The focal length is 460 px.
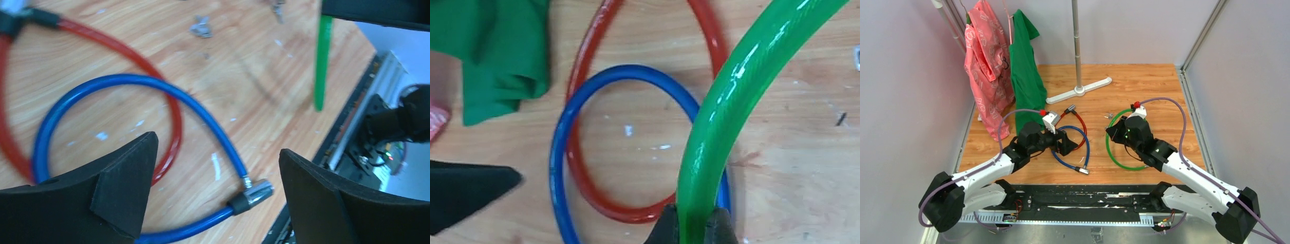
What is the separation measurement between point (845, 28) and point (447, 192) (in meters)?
0.270

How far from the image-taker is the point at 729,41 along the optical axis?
0.338 meters

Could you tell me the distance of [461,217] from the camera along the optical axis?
12.13 inches

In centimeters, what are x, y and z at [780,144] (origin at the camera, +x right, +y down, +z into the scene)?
(9.2, 1.6, 29.9)

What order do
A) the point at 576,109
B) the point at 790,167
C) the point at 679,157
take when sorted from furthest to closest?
the point at 576,109, the point at 679,157, the point at 790,167

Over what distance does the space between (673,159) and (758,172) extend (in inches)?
2.90

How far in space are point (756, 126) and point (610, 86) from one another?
0.483 ft

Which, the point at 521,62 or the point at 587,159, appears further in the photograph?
the point at 521,62

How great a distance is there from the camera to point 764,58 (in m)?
0.104

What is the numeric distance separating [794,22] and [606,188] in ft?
1.024

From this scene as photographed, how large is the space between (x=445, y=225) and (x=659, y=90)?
0.179m

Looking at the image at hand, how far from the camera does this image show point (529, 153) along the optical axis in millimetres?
467

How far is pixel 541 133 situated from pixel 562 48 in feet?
0.277

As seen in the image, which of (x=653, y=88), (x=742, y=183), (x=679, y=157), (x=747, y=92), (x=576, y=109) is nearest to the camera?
(x=747, y=92)

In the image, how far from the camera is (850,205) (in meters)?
0.262

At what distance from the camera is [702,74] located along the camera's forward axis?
0.350m

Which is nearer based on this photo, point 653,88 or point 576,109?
point 653,88

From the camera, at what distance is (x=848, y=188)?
0.869 feet

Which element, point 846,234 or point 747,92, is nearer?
point 747,92

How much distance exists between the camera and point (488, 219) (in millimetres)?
496

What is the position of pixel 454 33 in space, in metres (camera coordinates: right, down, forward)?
(-0.161, -0.075, 0.429)

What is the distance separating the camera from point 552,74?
46.2 centimetres

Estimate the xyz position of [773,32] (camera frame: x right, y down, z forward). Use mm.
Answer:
(29, -20, 102)
